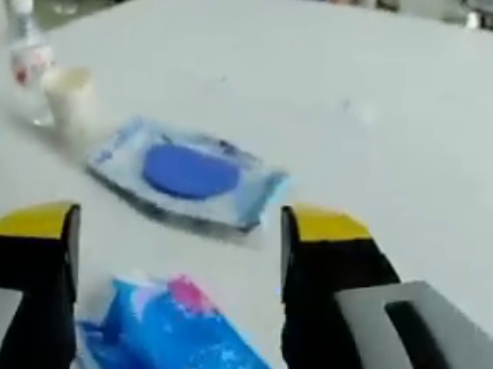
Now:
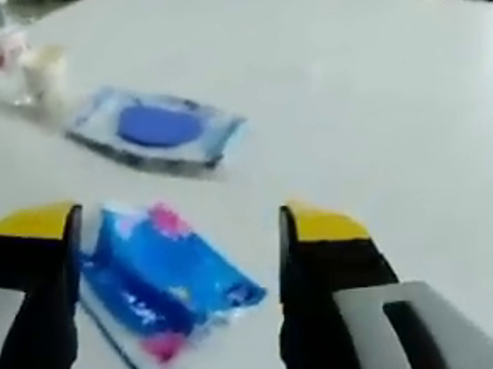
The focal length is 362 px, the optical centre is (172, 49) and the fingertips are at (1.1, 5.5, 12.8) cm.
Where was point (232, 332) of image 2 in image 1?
out of view
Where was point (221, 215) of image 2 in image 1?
[250, 289]
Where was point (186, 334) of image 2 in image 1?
out of view
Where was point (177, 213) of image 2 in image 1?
[200, 287]
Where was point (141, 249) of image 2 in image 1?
[156, 325]
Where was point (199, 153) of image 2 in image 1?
[232, 215]
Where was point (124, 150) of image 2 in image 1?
[148, 200]
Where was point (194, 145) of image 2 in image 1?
[227, 201]
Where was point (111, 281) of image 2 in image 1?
[119, 359]
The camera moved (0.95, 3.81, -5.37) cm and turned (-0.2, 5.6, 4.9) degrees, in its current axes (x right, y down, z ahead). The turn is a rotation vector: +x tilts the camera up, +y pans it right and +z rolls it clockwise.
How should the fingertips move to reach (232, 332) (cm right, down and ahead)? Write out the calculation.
Same point in image 1: out of view, so can't triangulate
Depth by eye: about 18.7 cm
Right of the camera: about 4.0 cm
Down from the camera: about 19.2 cm
From the fingertips = (right, down, depth) - fingertips = (4.0, 19.2, 18.7) - (1.1, 5.5, 12.8) = (2.9, 13.7, 5.9) cm
Between the fingers? no
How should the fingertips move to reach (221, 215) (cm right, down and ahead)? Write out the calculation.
Same point in image 1: (250, 289)
Lens distortion: too large to triangulate
Depth by eye: about 29.7 cm
Right of the camera: about 4.4 cm
Down from the camera: about 14.8 cm
From the fingertips = (right, down, depth) - fingertips = (4.4, 14.8, 29.7) - (1.1, 5.5, 12.8) = (3.3, 9.3, 16.9) cm
Between the fingers? no
